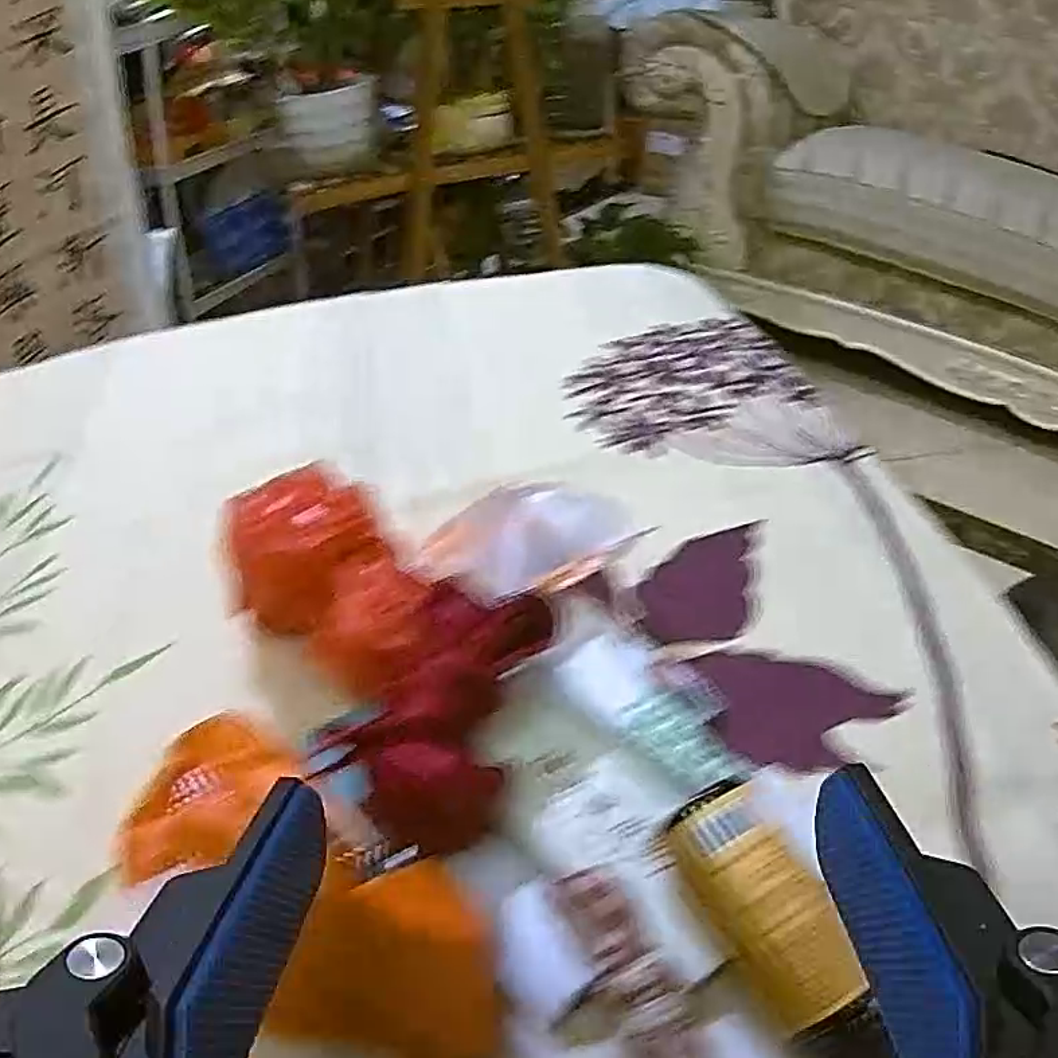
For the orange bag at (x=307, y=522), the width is 0.04 meters.
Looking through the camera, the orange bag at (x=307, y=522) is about 0.20 meters away.
